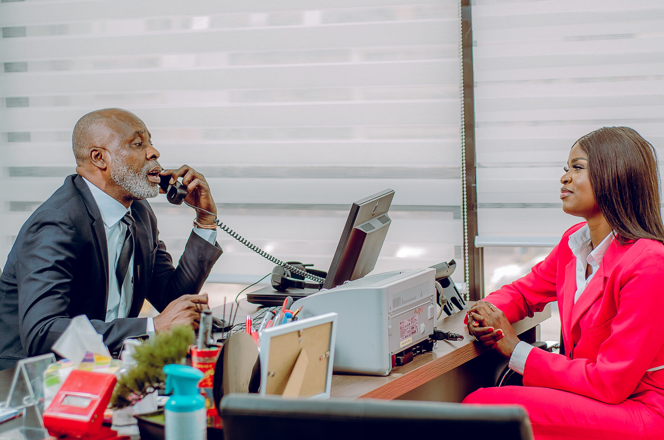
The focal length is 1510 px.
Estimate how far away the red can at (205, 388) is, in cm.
330.4
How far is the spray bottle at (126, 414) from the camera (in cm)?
330.8
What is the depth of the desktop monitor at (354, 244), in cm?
396.6
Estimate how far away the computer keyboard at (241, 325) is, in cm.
417.3
